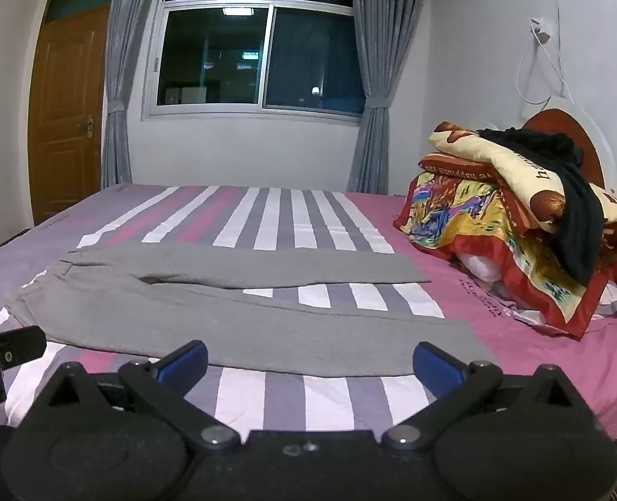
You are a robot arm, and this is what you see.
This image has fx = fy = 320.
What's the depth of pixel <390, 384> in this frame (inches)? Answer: About 14.6 inches
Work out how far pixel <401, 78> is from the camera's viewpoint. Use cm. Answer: About 207.1 centimeters
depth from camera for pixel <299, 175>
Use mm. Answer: About 2257 millimeters
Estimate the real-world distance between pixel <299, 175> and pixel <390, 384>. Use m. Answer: About 2.029 meters
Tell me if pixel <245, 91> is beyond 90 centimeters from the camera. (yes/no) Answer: Yes
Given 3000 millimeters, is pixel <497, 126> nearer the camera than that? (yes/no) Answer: Yes
